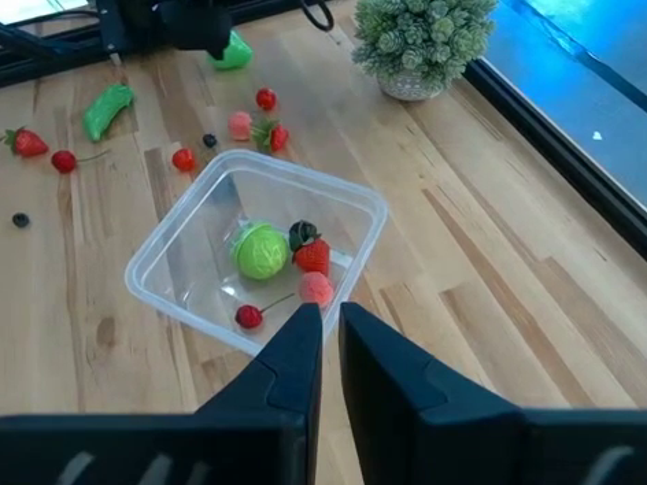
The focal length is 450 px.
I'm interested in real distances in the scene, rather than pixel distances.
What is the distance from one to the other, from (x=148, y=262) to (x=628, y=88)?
215.4 cm

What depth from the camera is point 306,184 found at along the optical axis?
401 mm

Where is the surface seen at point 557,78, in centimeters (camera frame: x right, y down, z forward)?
(97.0, -68.5, 193.3)

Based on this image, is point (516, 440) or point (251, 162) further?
point (251, 162)

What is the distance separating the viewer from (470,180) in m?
0.48

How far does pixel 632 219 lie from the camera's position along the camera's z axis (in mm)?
432

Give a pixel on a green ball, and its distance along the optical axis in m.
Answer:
(258, 254), 0.384 m

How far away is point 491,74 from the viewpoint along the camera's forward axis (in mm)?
568

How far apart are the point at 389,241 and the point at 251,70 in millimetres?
336

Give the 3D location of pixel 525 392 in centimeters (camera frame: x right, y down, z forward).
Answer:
(15.4, 11.5, 35.2)

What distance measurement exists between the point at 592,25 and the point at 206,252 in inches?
94.83

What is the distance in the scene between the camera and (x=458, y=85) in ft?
1.90

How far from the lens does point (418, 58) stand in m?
0.46

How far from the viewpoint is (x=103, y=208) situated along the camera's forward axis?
0.47m

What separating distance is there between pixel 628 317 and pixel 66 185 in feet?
1.89

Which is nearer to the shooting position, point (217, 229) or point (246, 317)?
point (246, 317)

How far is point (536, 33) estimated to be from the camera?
6.997ft

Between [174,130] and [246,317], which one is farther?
[174,130]
